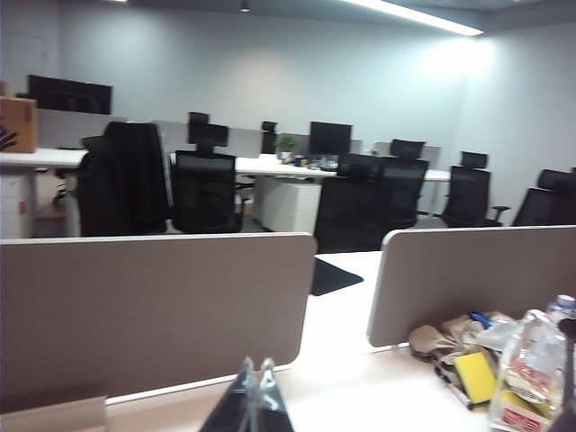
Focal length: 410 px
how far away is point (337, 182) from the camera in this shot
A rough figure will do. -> 269 centimeters.
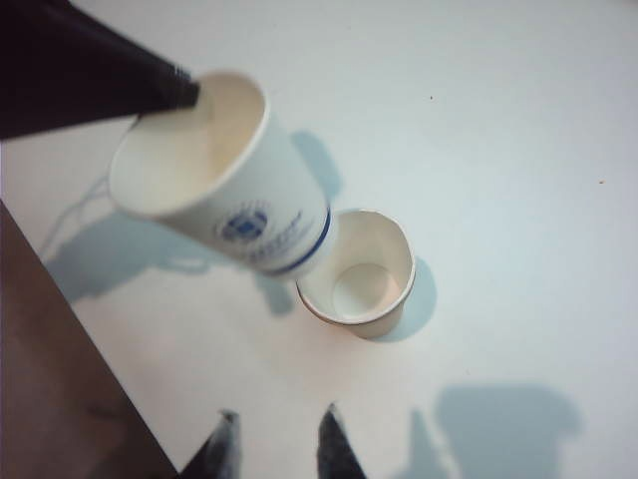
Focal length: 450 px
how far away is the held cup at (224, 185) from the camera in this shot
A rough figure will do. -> 16 centimeters.
